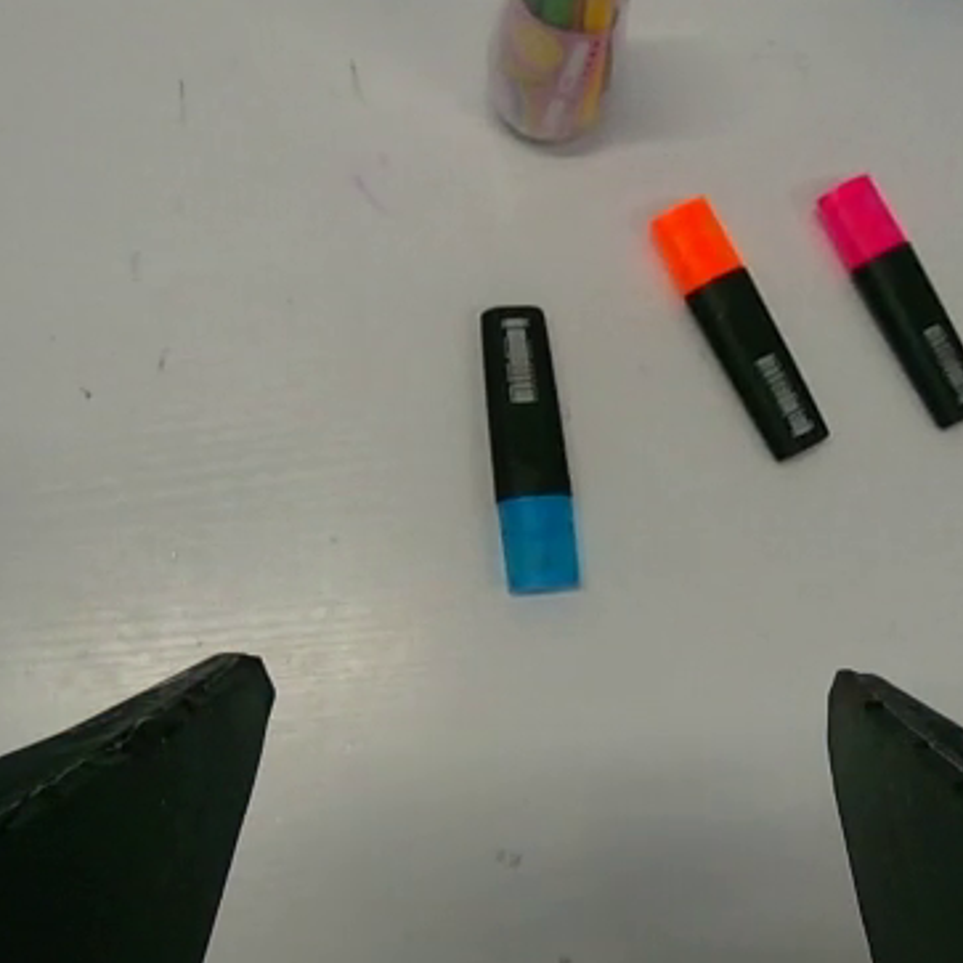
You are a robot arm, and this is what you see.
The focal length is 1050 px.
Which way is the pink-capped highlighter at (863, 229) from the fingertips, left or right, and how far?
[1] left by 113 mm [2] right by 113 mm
2
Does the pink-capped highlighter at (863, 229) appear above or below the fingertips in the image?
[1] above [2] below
1
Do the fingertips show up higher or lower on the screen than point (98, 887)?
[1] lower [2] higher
2
